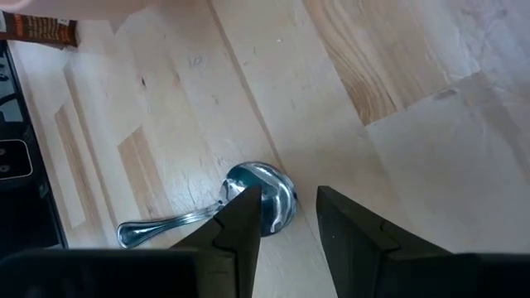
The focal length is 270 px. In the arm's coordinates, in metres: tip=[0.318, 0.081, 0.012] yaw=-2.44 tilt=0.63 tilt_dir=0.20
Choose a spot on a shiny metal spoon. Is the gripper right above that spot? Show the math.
Shiny metal spoon: pixel (251, 174)
Where the gripper would land: (313, 185)
Gap right in the picture ≈ -0.028 m
Gap up in the picture ≈ 0.004 m
Picture right, in the arm's axes = (cos(yaw), sin(yaw)) = (cos(-2.44), sin(-2.44)) = (-0.764, -0.645)
Picture up, in the arm's axes = (-sin(yaw), cos(yaw)) = (0.645, -0.764)
Move = gap right × picture right + gap up × picture up = -0.028 × (-0.764, -0.645) + 0.004 × (0.645, -0.764) = (0.024, 0.015) m
New position = tip + move = (0.318, 0.081) + (0.024, 0.015) = (0.342, 0.096) m
Distance to move = √(0.024² + 0.015²) = 0.028 m
Lined up (within 0.02 m)? 0.028 ≥ 0.02, so no
